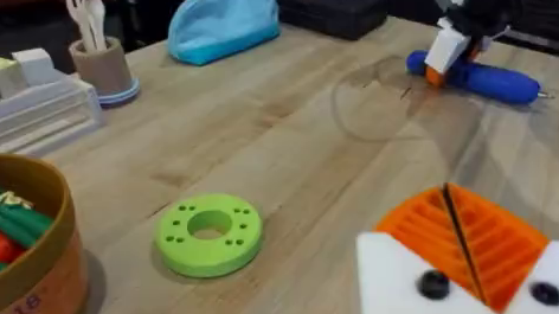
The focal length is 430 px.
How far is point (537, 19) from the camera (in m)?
1.52
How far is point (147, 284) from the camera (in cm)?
34.1
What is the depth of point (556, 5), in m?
1.48
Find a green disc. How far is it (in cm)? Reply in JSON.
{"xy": [198, 255], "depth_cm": 34.5}
